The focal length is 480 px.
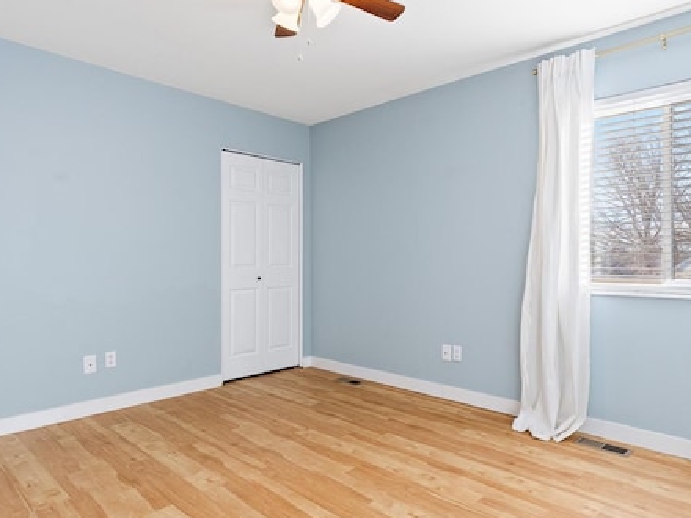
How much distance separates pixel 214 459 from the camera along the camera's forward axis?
278cm

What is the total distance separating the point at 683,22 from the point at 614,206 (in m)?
1.10

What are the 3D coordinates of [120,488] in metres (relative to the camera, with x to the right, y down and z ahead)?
(-1.14, 1.16, 2.43)

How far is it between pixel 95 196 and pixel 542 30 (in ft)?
11.0

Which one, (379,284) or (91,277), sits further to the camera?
(379,284)

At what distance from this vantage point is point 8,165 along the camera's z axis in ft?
10.5

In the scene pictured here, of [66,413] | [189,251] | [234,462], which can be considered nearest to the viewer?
[234,462]

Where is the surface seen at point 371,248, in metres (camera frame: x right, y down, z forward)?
(0.25, -0.10, 4.56)

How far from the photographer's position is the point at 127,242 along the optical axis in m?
3.79

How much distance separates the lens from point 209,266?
4.30m

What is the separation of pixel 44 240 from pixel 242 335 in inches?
73.2

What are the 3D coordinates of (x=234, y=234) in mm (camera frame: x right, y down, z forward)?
(-1046, -229, 4526)

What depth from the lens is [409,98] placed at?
13.8ft

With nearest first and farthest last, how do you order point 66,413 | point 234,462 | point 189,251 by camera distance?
point 234,462
point 66,413
point 189,251

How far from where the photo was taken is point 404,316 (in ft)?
14.0

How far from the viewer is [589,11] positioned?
9.06 feet

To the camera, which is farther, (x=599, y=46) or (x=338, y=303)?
(x=338, y=303)

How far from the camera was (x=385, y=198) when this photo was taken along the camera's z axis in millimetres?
4419

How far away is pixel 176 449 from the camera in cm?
292

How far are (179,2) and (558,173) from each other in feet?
8.33

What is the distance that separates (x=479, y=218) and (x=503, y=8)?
4.91 feet

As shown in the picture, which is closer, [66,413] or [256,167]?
[66,413]

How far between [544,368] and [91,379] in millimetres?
3245
